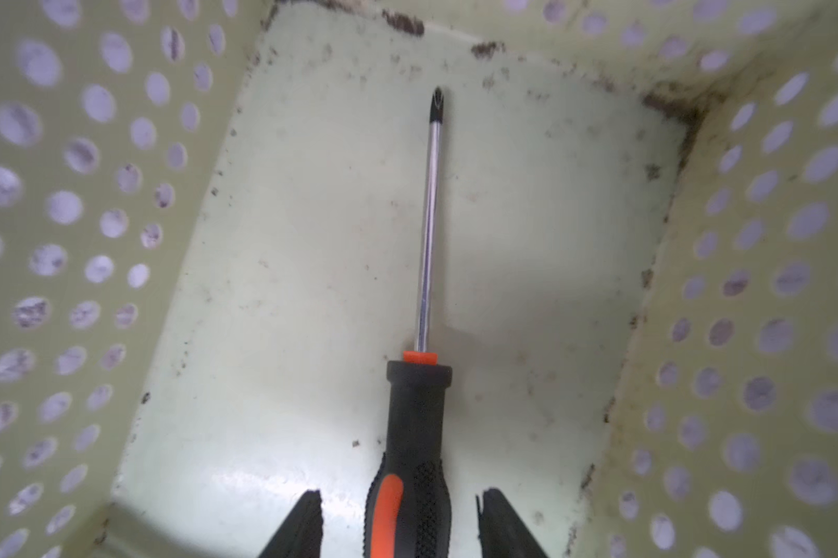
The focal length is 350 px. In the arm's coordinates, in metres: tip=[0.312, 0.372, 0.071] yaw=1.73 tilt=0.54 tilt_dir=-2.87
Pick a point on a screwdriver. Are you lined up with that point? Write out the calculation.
Screwdriver: pixel (410, 433)
Going straight down, the gripper lands at: (410, 472)
Error right in the image ≈ 0.000 m
Error up in the image ≈ 0.012 m
Image right, in the arm's axes = (cos(yaw), sin(yaw)) = (cos(1.73), sin(1.73)) = (-0.159, 0.987)
Image up, in the arm's axes = (-sin(yaw), cos(yaw)) = (-0.987, -0.159)
Move = error right * image right + error up * image up = 0.000 * (-0.159, 0.987) + 0.012 * (-0.987, -0.159) = (-0.012, -0.002) m
Goal = tip + move = (0.312, 0.372) + (-0.012, -0.002) = (0.300, 0.370) m
Length of the move = sqrt((-0.012)^2 + (-0.002)^2) = 0.012 m
Lined up (within 0.02 m)? 0.012 < 0.02, so yes
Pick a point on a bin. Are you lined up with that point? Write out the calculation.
Bin: pixel (72, 226)
Going straight down, the gripper lands at: (410, 472)
Error right in the image ≈ -0.100 m
Error up in the image ≈ 0.073 m
Image right, in the arm's axes = (cos(yaw), sin(yaw)) = (cos(1.73), sin(1.73)) = (-0.159, 0.987)
Image up, in the arm's axes = (-sin(yaw), cos(yaw)) = (-0.987, -0.159)
Move = error right * image right + error up * image up = -0.100 * (-0.159, 0.987) + 0.073 * (-0.987, -0.159) = (-0.056, -0.110) m
Goal = tip + move = (0.312, 0.372) + (-0.056, -0.110) = (0.256, 0.262) m
Length of the move = sqrt((-0.056)^2 + (-0.110)^2) = 0.123 m
Lined up (within 0.02 m)? 0.123 >= 0.02, so no
